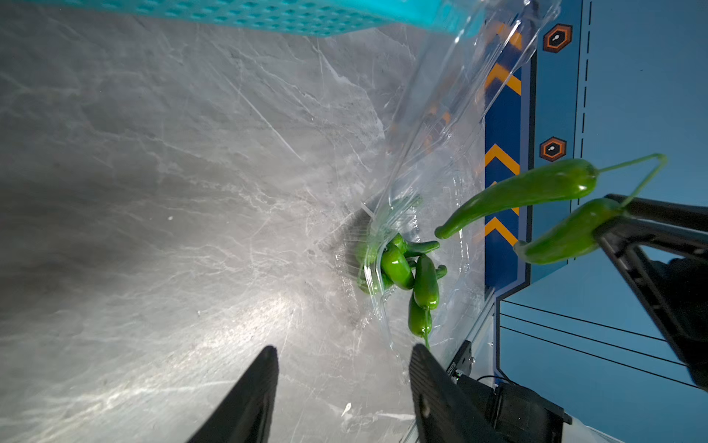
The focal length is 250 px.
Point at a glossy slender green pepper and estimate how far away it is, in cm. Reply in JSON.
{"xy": [426, 291], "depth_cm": 23.3}
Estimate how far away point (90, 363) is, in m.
0.11
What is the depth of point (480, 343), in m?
0.57
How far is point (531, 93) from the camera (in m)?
0.52
